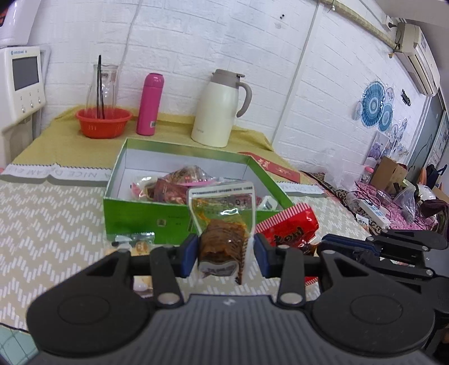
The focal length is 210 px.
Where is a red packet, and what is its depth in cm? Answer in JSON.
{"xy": [292, 227], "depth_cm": 19.7}
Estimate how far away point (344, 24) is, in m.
0.68
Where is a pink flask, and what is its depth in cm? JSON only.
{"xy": [150, 103], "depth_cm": 56.6}
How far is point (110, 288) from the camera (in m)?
0.06
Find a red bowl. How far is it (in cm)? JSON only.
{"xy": [104, 121], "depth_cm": 44.7}
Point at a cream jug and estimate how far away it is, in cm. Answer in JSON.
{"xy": [220, 109], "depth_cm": 63.2}
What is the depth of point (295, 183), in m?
0.60
